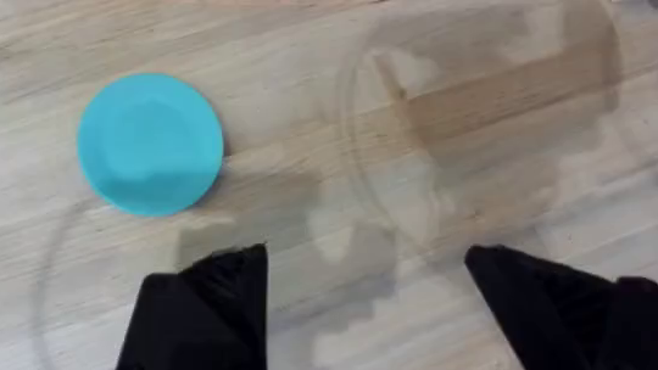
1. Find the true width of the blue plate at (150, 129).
Probably around 4.5 inches.
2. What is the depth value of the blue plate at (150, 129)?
Estimated at 14.3 inches.
